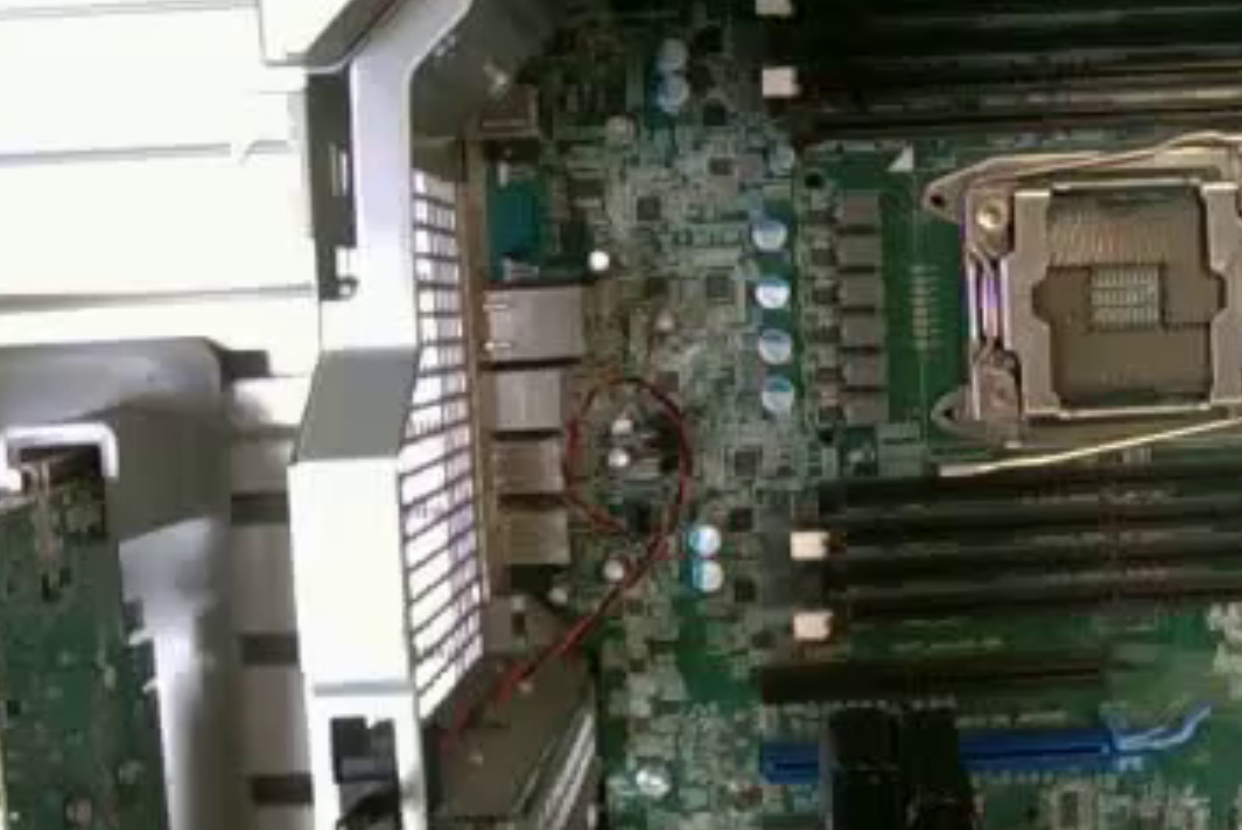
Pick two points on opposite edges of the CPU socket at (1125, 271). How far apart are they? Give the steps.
Physical size ~ 7.0 cm
Endpoints: (1118, 153), (1136, 425)
Size in pixels = sqrt((1136 - 1118)**2 + (425 - 153)**2) = 273 px
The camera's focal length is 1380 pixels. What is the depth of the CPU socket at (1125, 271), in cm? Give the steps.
Distance from the camera = focal length * physical size / size in pixels = 1380 * 7.0 / 273 = 35.4 cm
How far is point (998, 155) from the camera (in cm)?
35.6
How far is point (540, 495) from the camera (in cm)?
34.5
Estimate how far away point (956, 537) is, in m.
0.356
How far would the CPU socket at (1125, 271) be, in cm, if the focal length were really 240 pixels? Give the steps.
Distance from the camera = focal length * physical size / size in pixels = 240 * 7.0 / 273 = 6.2 cm
